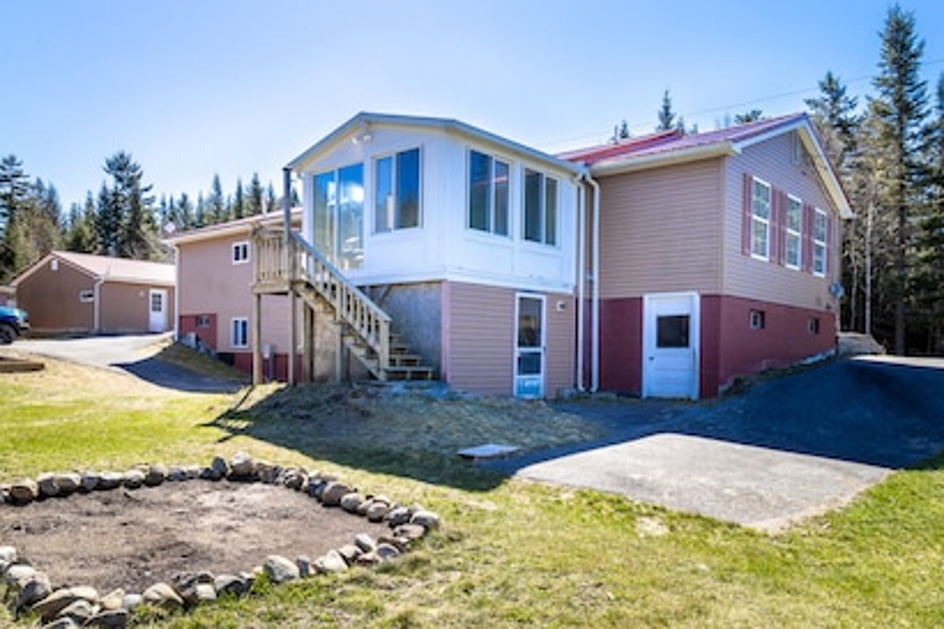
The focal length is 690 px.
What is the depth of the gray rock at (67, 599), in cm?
350.8
